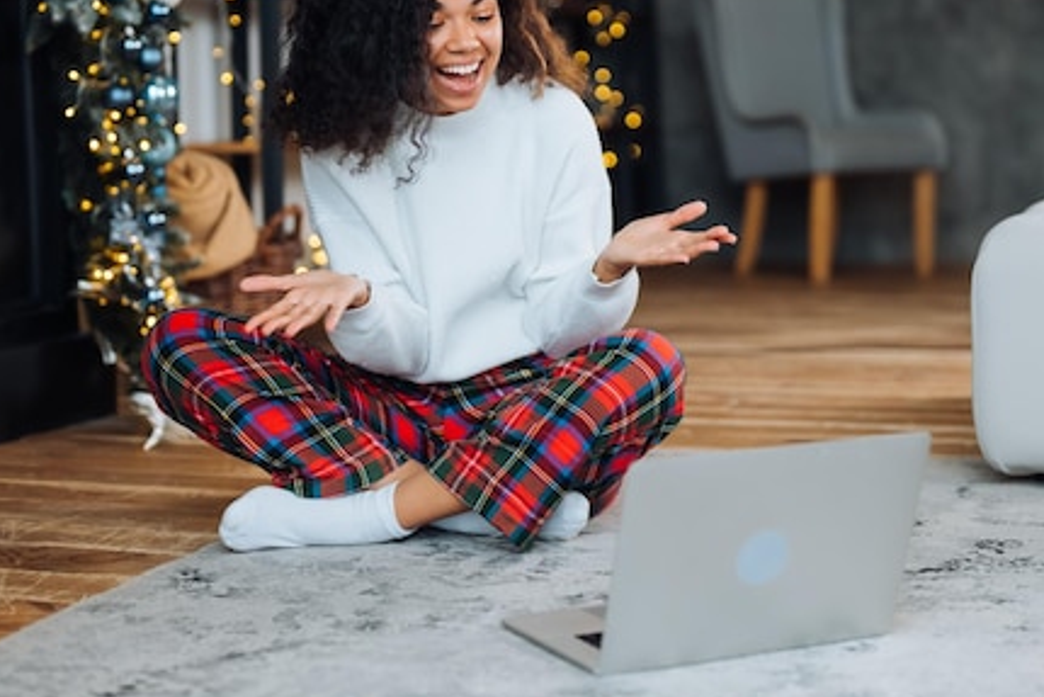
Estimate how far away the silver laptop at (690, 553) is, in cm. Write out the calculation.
Edges: (502, 622), (900, 590)
Physical size: about 35.8 cm
Apparent size = sqrt((900 - 502)^2 + (622 - 590)^2) = 399 px
Focal length: about 1970 px
Depth = focal length * physical size / apparent size = 1970 * 35.8 / 399 = 176.8 cm
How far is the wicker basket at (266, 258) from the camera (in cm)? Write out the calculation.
Edges: (189, 296), (302, 208)
Physical size: about 29.0 cm
Apparent size = sqrt((302 - 189)^2 + (296 - 208)^2) = 143 px
Depth = focal length * physical size / apparent size = 1970 * 29.0 / 143 = 399.5 cm
